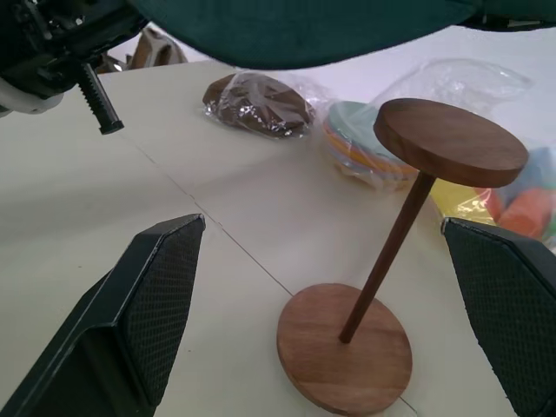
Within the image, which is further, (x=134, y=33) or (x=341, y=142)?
(x=341, y=142)

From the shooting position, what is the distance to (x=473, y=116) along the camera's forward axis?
0.248 m

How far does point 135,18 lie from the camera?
184mm

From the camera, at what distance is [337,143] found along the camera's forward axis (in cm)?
59.2

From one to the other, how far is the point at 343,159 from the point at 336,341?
316 mm

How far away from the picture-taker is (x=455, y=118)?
0.238 meters

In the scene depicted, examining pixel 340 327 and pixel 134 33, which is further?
pixel 340 327

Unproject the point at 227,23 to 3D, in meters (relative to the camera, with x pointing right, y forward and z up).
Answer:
(-0.018, 0.133, 0.072)

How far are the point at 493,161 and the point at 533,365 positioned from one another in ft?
0.526

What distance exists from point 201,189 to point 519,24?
1.415 feet

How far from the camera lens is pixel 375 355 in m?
0.357

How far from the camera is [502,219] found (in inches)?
18.74

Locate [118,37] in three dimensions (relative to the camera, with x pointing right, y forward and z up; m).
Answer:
(-0.087, 0.190, 0.096)

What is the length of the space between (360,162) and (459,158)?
39.3cm

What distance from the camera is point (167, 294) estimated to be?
7.4 cm

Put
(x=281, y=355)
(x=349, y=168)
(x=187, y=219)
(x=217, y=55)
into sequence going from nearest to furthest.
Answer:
(x=187, y=219) < (x=217, y=55) < (x=281, y=355) < (x=349, y=168)

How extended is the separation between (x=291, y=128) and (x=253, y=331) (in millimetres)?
429

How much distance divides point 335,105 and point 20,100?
21.07 inches

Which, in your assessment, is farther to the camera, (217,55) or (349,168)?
(349,168)

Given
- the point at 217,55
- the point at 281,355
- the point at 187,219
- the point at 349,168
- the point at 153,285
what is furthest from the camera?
the point at 349,168

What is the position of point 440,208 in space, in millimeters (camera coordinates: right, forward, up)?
(234, 478, -2)

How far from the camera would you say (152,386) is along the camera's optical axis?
0.067 metres

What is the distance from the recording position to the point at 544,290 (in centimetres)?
6.3
